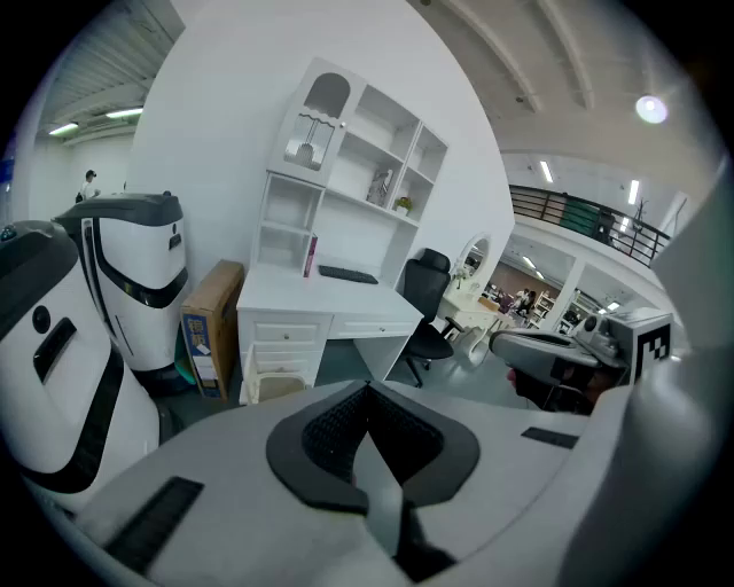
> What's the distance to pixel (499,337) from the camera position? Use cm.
14.3
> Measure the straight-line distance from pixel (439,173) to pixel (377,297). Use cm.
100.6
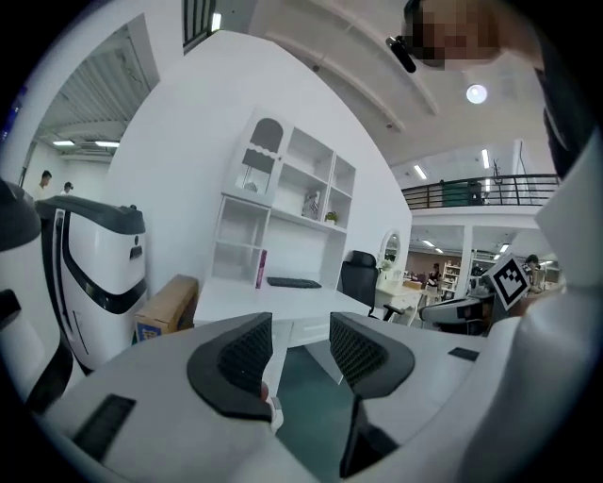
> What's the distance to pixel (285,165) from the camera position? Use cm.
91.5
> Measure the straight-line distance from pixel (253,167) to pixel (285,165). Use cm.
23.7
